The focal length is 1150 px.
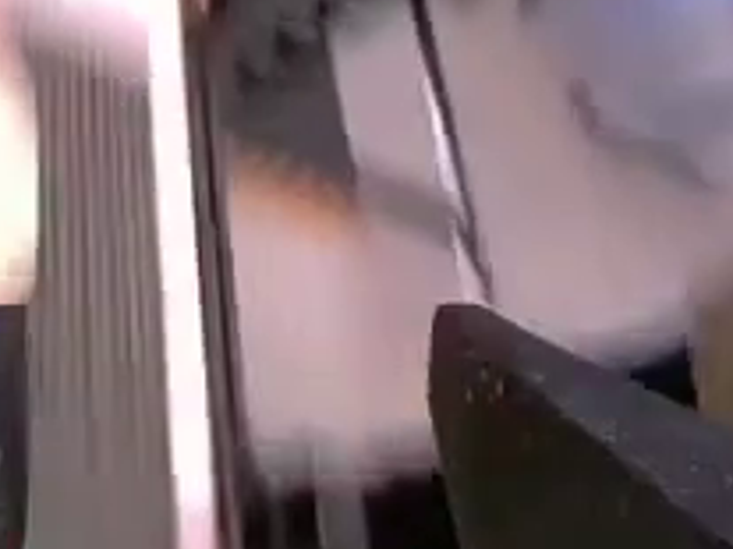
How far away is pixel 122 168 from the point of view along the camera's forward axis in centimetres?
46.4

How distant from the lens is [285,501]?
18.82 inches

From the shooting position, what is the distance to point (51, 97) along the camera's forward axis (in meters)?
0.44

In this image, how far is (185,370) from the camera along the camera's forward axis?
46.0cm

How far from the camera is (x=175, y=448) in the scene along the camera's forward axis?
17.38 inches

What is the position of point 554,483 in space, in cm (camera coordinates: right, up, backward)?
(1.3, -1.5, -8.7)

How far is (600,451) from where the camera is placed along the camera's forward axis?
0.08 meters

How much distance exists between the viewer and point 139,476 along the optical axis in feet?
1.39

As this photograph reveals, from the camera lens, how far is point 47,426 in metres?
0.39

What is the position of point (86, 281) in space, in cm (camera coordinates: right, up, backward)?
(-10.7, -0.3, -42.9)

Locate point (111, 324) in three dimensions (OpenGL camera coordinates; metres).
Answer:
(-0.098, -0.019, -0.433)

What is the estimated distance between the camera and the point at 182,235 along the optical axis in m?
0.48
